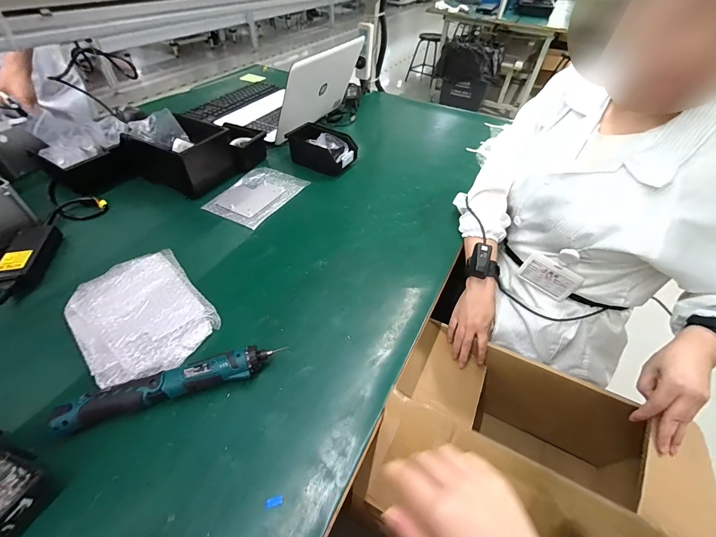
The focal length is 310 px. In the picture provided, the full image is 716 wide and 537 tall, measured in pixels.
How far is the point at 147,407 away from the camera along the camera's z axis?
0.416 m

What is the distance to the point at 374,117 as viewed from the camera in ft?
3.841

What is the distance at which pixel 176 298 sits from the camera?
0.520 metres

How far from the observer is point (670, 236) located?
47.4 centimetres

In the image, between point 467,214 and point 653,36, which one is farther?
point 467,214

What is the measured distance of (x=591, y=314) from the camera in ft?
2.057

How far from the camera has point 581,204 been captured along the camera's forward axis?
54.1 cm

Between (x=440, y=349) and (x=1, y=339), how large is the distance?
74.0cm

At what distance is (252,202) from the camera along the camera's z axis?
29.03 inches

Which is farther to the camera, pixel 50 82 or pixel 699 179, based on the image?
pixel 50 82

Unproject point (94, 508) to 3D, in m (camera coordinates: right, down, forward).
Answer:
(-0.297, 0.271, 0.354)

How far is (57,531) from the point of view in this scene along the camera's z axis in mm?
337

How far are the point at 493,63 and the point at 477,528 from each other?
2881 mm

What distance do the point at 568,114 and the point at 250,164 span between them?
0.716m

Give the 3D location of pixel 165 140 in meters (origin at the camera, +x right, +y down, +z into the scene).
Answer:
(-0.472, -0.314, 0.770)

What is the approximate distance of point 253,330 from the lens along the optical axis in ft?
1.691

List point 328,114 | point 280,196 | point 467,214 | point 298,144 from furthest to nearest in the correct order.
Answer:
point 328,114 → point 298,144 → point 280,196 → point 467,214

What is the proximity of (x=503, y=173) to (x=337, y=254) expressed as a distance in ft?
1.278

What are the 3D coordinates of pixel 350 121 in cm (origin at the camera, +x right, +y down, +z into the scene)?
(-2.5, -49.9, 106.5)

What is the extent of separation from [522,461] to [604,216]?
1.338ft

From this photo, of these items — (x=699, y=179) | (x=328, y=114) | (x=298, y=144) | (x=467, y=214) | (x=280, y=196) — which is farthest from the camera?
(x=328, y=114)

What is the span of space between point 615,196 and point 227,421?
0.677 metres
